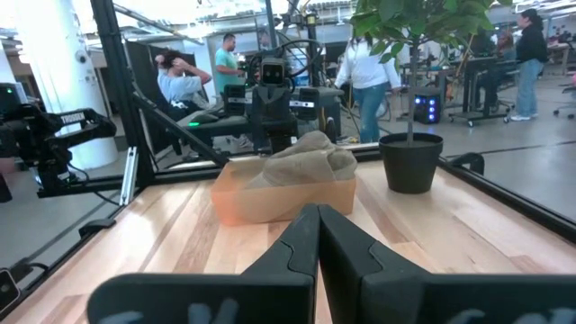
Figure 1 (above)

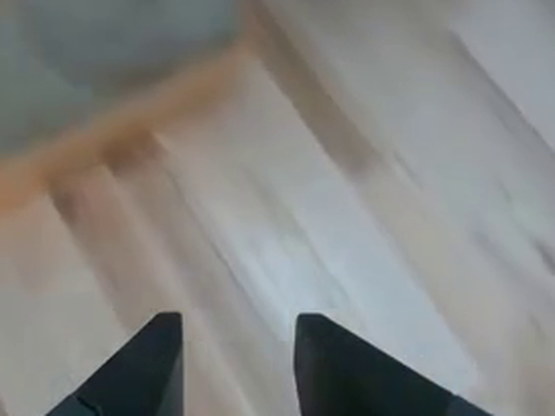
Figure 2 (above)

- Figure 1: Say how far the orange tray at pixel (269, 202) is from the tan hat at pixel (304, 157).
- ~0.098 m
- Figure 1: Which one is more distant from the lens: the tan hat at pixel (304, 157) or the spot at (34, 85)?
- The spot at (34, 85)
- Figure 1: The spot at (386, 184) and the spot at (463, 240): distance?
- ~0.223 m
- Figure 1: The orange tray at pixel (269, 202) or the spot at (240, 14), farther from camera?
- The spot at (240, 14)
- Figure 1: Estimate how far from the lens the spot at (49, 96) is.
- ~3.261 m
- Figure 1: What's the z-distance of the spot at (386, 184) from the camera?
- ~0.617 m
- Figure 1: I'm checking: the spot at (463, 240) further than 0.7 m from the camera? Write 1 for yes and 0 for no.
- 0
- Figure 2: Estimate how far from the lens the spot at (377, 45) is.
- ~0.490 m
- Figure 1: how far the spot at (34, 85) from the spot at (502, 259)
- ~4.412 m
